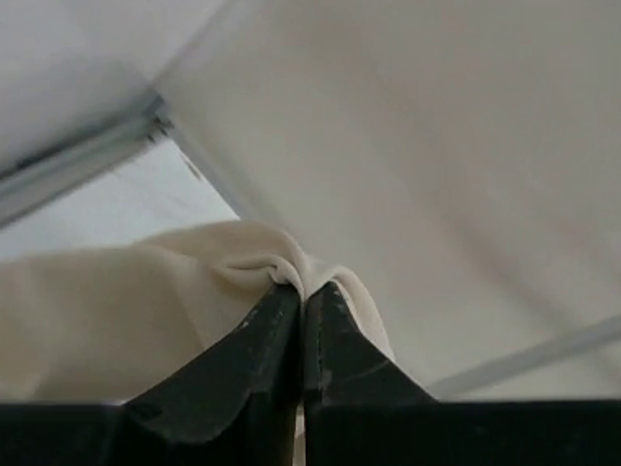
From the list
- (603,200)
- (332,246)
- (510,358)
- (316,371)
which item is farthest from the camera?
(332,246)

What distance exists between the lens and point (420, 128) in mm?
767

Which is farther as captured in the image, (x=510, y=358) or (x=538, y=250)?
(x=538, y=250)

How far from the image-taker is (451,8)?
2.263 ft

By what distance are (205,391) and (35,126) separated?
698 mm

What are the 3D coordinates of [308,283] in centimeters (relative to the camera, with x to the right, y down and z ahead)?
(0.0, 1.1, 13.7)

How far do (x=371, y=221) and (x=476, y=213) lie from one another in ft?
0.464

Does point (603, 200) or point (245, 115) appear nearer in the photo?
point (603, 200)

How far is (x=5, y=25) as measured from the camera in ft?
1.550

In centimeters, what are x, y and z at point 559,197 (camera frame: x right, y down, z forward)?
(29.1, -4.2, 73.1)

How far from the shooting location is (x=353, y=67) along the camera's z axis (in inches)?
30.23

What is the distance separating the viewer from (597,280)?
0.757 meters

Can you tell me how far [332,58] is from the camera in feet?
2.538

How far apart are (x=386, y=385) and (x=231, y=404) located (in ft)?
0.069

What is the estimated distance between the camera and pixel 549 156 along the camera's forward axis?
0.716m

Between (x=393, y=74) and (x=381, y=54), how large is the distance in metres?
0.026

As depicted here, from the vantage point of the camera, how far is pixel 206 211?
85.1cm

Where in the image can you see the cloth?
[59, 314]
